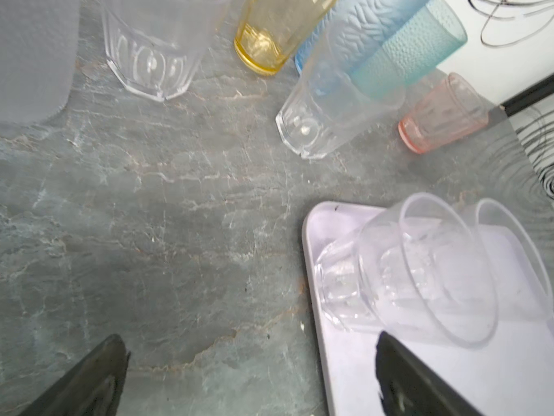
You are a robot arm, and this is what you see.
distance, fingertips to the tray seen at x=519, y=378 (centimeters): 38
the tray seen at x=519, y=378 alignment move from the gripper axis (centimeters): 29 right, 21 down
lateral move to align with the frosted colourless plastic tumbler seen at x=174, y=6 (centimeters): 4 left
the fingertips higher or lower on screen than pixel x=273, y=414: higher
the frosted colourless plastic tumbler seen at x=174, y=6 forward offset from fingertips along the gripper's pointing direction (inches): 5
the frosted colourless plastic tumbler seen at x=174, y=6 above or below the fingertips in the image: above
